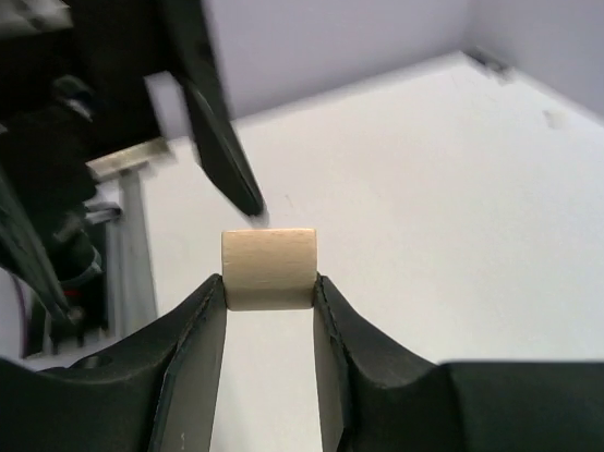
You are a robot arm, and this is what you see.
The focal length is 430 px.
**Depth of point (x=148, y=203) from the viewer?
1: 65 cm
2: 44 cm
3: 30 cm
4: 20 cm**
1

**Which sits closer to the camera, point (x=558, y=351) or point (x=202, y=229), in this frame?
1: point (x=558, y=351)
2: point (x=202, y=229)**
1

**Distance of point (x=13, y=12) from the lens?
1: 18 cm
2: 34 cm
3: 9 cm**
1

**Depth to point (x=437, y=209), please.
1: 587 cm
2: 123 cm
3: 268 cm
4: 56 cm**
4

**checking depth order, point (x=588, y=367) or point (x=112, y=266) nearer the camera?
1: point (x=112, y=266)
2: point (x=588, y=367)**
2

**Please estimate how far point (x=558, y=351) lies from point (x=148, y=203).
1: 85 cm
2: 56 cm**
2

